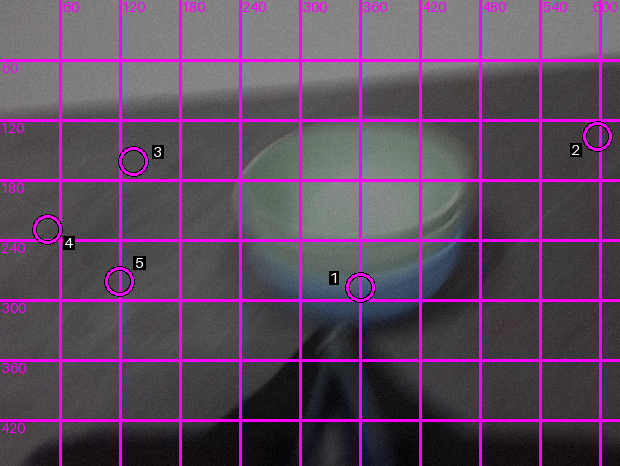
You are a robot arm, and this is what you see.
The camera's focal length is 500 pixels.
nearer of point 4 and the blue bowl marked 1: The blue bowl marked 1
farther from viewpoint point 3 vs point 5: Point 3
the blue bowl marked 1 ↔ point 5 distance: 231 mm
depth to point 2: 467 mm
